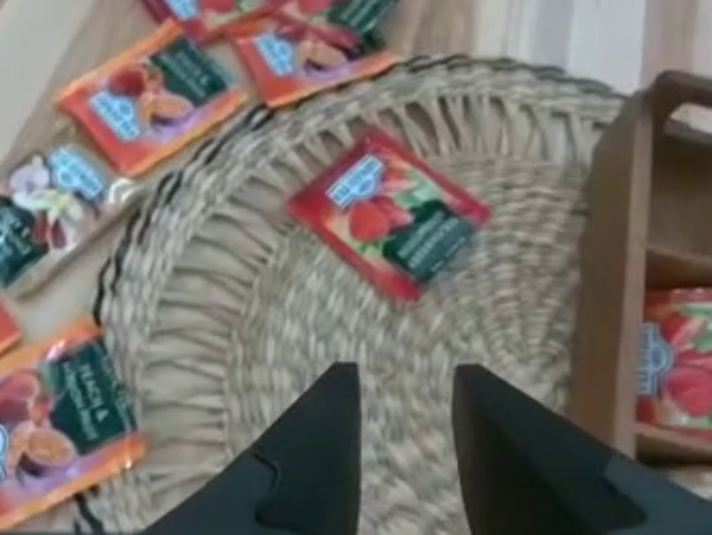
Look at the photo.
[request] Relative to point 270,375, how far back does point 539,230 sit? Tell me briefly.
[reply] 48 mm, approximately.
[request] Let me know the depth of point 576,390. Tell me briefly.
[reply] Its depth is about 300 mm.
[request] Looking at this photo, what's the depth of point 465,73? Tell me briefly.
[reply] Depth: 380 mm.
